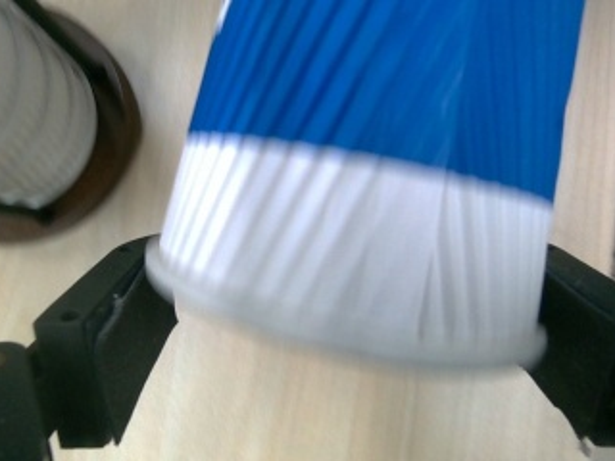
Along the viewing direction, how far away is the cup at (381, 106), in m? Reply in plain English. -> Roughly 0.059 m.
Please determine how far apart the cup at (381, 106) and pixel (104, 292) are. Report lengths in m. Reply in plain English. -> Just about 0.053 m.
How far is pixel (464, 423) from where the picture was taken, in m? Reply in plain English. -> It's 0.186 m away.
Let me know the depth of pixel (104, 292). Report lengths in m. Reply in plain English. -> 0.067 m from the camera.
How far does the camera sit from pixel (254, 73), in m? Reply in plain English. -> 0.065 m from the camera.
depth of pixel (331, 262)
Report lengths in m. Reply in plain English. -> Looks like 0.061 m.
